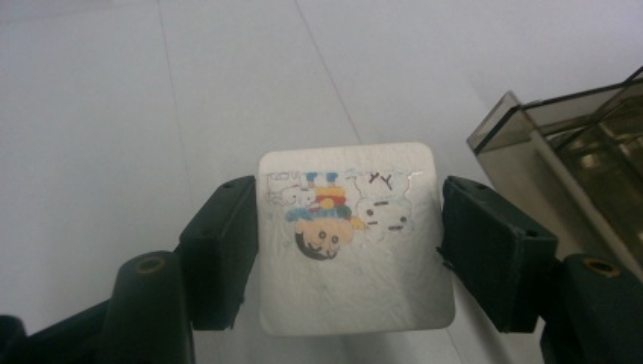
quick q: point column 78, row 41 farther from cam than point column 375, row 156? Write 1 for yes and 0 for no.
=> 1
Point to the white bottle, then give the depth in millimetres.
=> I don't see any white bottle in this image.
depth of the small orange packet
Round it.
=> I can't find the small orange packet in this picture.
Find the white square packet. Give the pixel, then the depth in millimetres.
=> column 352, row 243, 85 mm
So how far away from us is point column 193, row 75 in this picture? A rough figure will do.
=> 195 mm.
